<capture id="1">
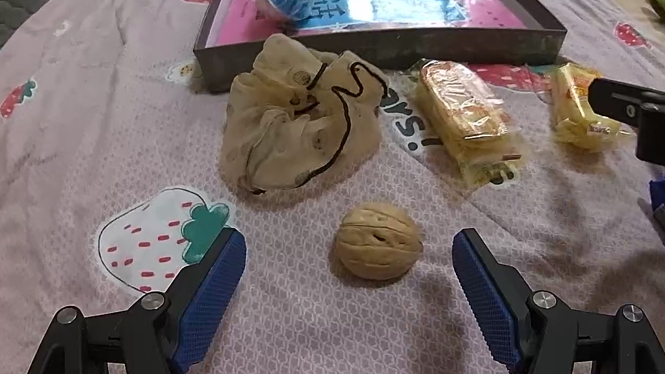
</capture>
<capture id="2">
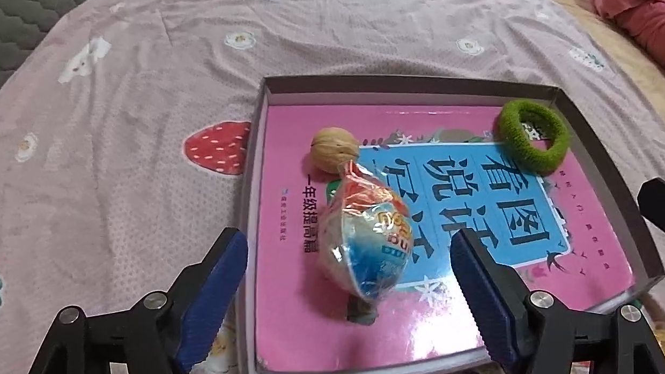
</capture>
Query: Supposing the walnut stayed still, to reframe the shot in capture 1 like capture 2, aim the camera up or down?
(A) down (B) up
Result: (A) down
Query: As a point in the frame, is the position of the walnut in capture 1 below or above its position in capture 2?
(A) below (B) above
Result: (A) below
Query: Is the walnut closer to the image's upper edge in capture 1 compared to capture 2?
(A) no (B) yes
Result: (A) no
